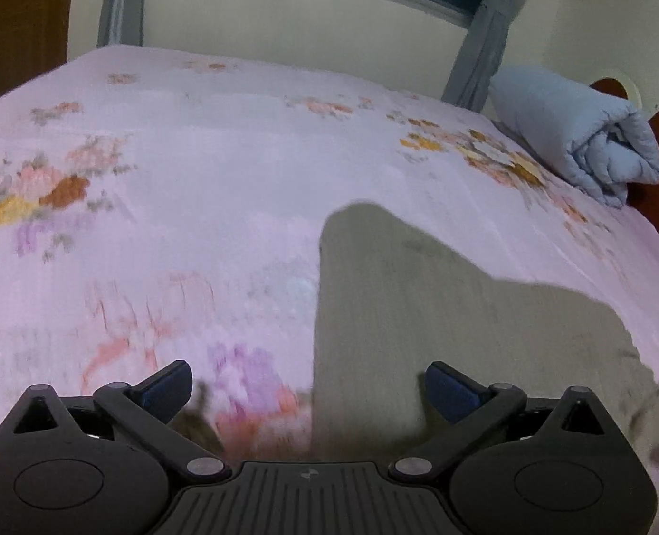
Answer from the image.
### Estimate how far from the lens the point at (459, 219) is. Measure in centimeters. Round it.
43

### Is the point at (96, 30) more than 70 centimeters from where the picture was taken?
yes

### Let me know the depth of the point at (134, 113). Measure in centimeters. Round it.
48

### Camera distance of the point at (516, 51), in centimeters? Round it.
147

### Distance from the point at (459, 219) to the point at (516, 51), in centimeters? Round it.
175

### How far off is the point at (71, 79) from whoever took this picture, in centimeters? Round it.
58

